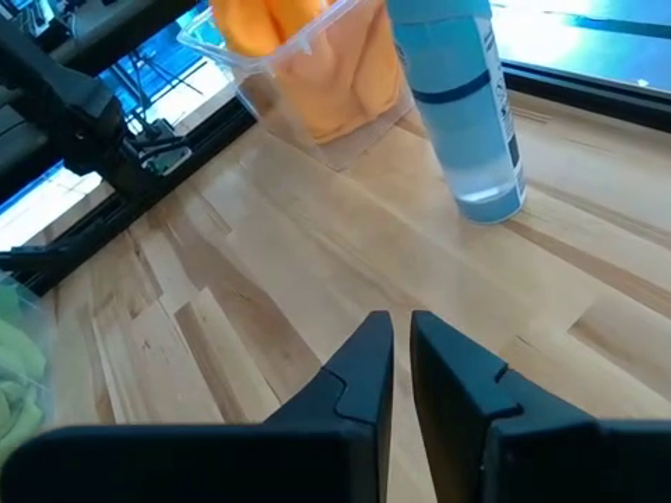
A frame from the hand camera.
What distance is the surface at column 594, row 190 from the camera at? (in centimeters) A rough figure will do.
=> 34 cm
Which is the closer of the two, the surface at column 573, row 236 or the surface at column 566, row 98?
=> the surface at column 573, row 236
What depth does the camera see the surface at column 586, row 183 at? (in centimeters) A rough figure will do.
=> 35 cm
